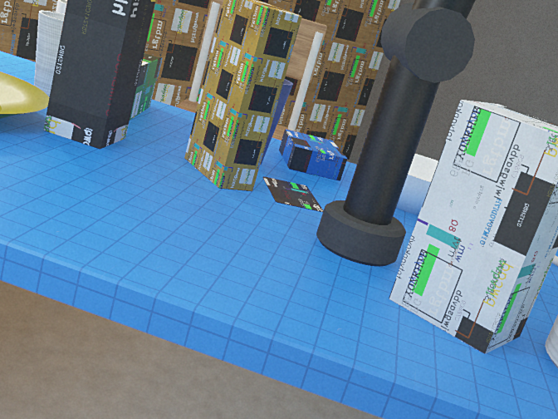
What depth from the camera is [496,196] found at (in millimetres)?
529

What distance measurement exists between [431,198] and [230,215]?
0.20 meters

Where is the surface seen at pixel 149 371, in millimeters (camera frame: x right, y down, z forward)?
(-316, 395, 1774)

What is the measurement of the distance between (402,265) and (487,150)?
113 mm

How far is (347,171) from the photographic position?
0.97 meters

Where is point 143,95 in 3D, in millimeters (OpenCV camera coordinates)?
(-176, -148, 940)

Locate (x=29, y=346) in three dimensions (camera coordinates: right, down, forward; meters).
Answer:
(-0.597, 0.327, 1.726)

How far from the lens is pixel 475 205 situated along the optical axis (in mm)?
539

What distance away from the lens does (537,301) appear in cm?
69.1

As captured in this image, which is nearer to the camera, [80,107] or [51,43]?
[80,107]

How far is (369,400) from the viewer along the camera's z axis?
47.3 centimetres

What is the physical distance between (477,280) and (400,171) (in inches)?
5.40

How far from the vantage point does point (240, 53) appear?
72.3cm

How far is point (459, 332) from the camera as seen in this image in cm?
55.3

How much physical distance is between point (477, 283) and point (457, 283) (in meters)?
0.02

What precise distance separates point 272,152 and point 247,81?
0.834 ft

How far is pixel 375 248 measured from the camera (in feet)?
2.11

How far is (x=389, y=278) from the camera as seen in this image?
0.64m

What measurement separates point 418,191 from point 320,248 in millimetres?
206
